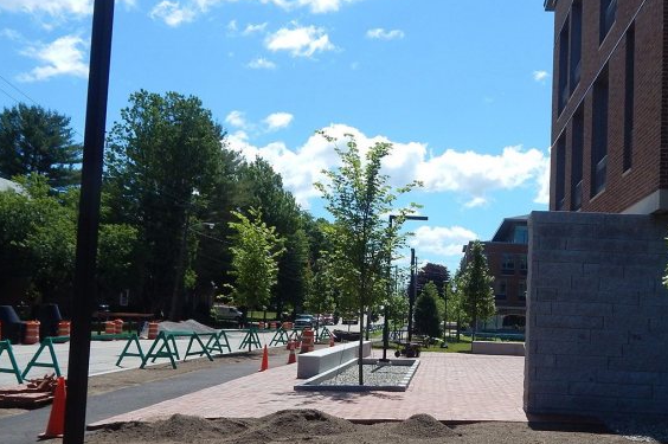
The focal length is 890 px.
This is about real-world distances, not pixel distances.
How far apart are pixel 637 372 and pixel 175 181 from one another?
176 ft

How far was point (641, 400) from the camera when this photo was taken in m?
12.7

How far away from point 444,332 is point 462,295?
1328 cm

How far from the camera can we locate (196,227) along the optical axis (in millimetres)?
64672

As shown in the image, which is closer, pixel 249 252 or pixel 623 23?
pixel 623 23

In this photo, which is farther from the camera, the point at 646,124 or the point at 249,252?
the point at 249,252

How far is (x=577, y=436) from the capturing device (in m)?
10.6

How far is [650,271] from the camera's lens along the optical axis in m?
12.8

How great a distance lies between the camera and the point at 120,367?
74.4ft

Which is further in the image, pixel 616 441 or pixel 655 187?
pixel 655 187

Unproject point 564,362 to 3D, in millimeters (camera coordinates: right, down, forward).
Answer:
(3371, 2060, 12962)

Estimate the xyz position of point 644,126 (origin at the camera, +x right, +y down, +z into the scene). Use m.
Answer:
(4.69, -1.45, 13.23)

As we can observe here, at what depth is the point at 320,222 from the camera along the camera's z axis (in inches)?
827

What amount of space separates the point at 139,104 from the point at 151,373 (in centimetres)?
4748

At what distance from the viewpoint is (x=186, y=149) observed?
6365 centimetres

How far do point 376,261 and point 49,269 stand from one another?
116ft

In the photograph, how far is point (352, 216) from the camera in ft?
65.6

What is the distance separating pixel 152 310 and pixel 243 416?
5354cm

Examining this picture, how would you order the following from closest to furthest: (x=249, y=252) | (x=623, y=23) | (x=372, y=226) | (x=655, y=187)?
1. (x=655, y=187)
2. (x=623, y=23)
3. (x=372, y=226)
4. (x=249, y=252)

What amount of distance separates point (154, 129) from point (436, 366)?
4420 centimetres

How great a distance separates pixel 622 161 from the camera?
14848 millimetres

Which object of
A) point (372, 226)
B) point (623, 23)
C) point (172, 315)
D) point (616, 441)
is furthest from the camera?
point (172, 315)

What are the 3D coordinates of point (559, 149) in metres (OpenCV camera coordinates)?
(6.18, -1.98, 24.12)
